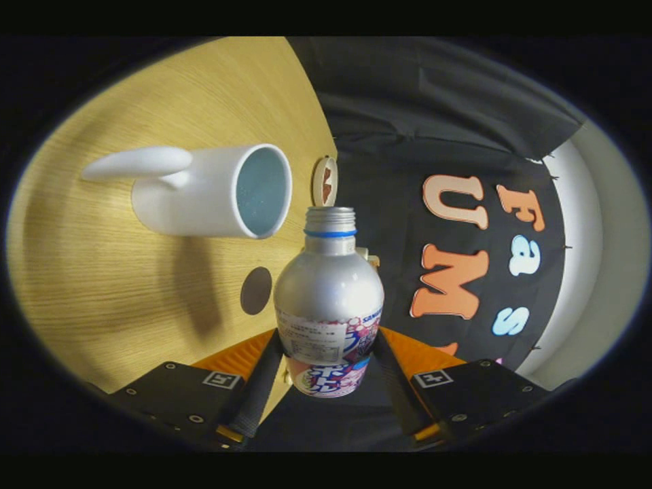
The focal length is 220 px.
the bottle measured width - 62 mm
